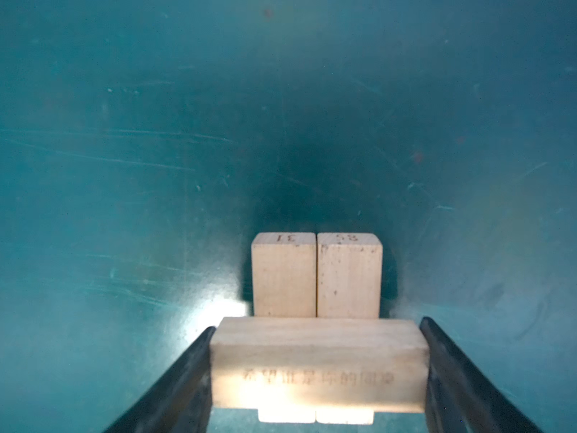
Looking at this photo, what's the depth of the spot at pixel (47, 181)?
The camera is 11.1 cm from the spot at pixel (47, 181).

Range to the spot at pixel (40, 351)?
13.0 cm from the camera.

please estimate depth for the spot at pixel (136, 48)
Around 9.5 cm.

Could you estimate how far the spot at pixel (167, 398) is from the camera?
That's 6.9 cm.

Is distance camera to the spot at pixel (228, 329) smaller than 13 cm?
Yes.

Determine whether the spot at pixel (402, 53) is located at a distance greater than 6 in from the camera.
No.

